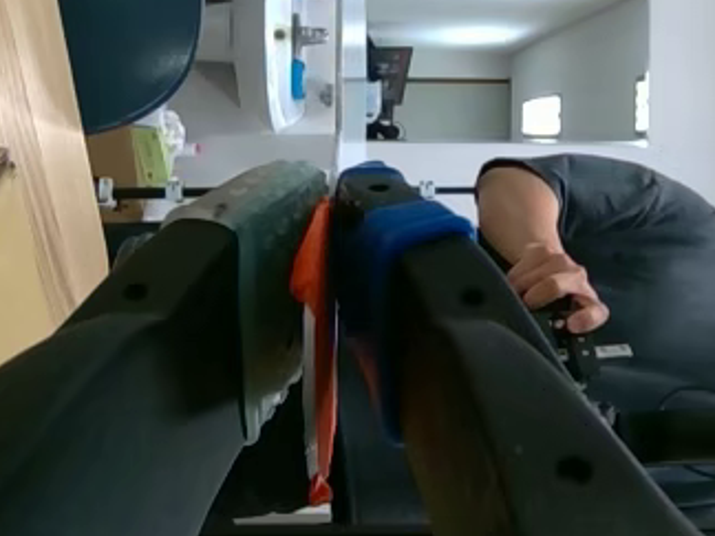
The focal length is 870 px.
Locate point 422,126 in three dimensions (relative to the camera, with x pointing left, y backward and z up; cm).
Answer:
(-23.6, -308.5, 51.1)

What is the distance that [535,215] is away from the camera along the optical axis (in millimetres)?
994

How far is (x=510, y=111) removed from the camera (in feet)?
10.117

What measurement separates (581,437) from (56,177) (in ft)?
1.637

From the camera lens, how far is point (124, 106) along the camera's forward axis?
60.1 cm

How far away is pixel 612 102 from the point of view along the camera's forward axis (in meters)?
2.731

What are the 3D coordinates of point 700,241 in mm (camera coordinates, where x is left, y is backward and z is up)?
(-444, -1093, 34)

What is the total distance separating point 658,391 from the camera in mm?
1050

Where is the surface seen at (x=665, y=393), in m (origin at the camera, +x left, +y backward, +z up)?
(-0.376, -1.052, -0.153)

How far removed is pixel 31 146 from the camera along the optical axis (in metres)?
0.482

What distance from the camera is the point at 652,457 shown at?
0.997 metres

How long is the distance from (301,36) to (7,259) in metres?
2.403

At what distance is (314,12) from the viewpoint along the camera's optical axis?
97.96 inches

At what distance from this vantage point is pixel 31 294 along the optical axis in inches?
7.88
